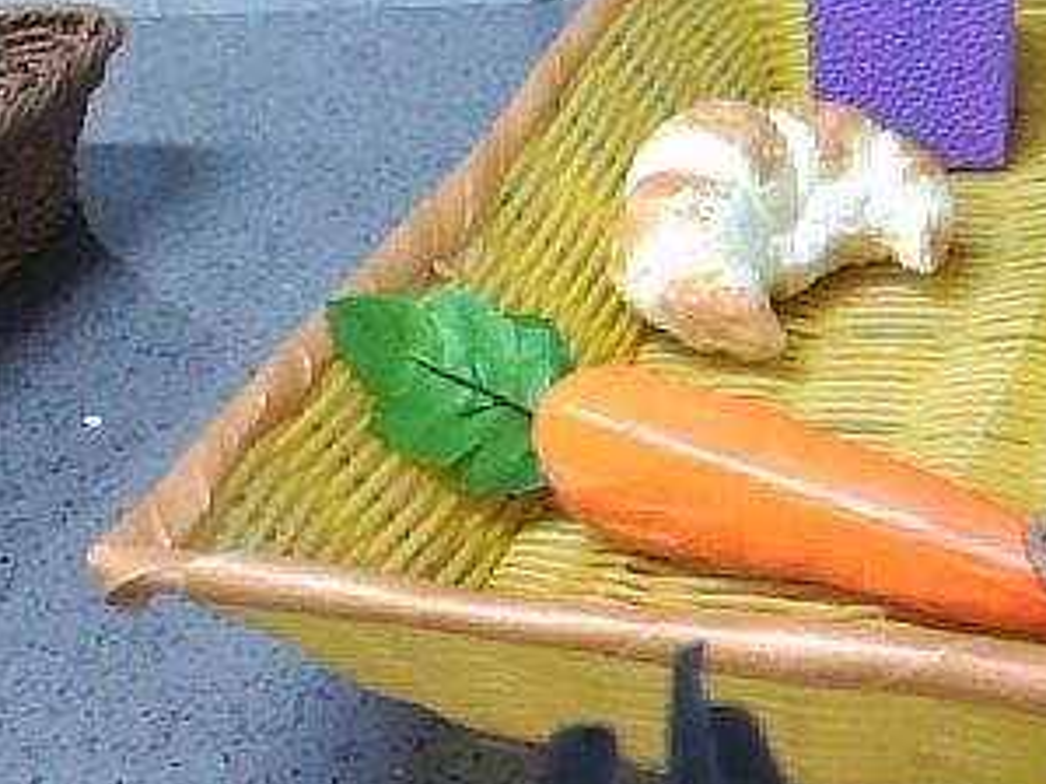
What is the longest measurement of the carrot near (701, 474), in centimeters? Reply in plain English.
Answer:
The length of the carrot near (701, 474) is about 11.5 cm.
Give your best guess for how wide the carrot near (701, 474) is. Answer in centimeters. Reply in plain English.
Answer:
Measured across, the carrot near (701, 474) comes to 3.2 cm.
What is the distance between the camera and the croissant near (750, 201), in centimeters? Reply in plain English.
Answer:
As far as I can tell, the croissant near (750, 201) is 46.7 cm from the camera.
